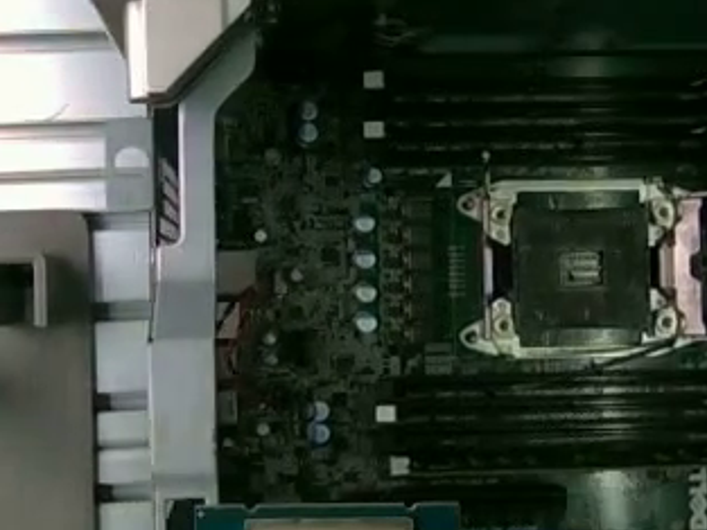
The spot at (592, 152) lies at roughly 15.3 inches from the camera.
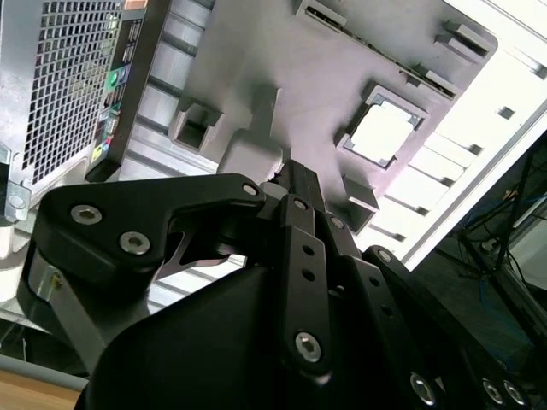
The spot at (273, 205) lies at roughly 4.9 inches from the camera.
